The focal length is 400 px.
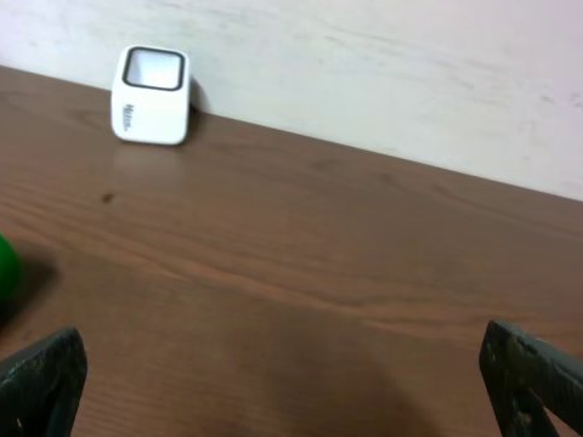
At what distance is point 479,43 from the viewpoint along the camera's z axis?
521 mm

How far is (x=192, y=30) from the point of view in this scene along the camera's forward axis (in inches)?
21.50

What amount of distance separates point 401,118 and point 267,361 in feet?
1.432

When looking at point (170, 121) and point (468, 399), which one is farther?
point (170, 121)

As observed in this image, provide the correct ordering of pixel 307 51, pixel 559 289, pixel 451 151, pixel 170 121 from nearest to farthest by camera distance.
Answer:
pixel 559 289, pixel 170 121, pixel 307 51, pixel 451 151

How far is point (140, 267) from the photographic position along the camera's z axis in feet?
1.021

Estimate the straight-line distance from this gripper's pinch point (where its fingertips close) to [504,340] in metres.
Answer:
0.052

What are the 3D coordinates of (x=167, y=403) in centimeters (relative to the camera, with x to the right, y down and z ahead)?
(-7.4, 10.9, 22.9)

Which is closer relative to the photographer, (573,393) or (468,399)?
(573,393)

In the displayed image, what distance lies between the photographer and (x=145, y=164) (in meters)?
0.442

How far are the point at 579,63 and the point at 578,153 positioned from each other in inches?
5.14

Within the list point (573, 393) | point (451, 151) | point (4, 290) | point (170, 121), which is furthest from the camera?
point (451, 151)

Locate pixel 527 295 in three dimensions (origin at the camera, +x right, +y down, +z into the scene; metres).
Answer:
(0.227, 0.074, 0.385)

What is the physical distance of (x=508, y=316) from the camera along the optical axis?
1.163 ft

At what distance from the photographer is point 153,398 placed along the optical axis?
230mm

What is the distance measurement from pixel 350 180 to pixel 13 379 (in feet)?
1.520

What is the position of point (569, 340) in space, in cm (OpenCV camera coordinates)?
(23.8, 10.5, 34.5)

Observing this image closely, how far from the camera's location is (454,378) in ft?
0.944

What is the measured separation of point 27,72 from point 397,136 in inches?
22.86

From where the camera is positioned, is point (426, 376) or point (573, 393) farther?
point (426, 376)

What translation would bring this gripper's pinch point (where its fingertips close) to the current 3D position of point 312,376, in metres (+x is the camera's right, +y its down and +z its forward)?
(0.018, 0.072, 0.170)

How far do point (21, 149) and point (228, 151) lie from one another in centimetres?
23.3

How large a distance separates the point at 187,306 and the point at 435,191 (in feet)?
1.240

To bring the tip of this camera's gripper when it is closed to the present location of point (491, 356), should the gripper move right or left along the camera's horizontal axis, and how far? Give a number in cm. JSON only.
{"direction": "right", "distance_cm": 5.0}

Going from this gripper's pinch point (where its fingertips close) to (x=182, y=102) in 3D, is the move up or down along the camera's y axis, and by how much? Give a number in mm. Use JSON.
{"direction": "up", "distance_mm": 173}

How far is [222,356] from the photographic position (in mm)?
263

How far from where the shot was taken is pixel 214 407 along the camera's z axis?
23.4 cm
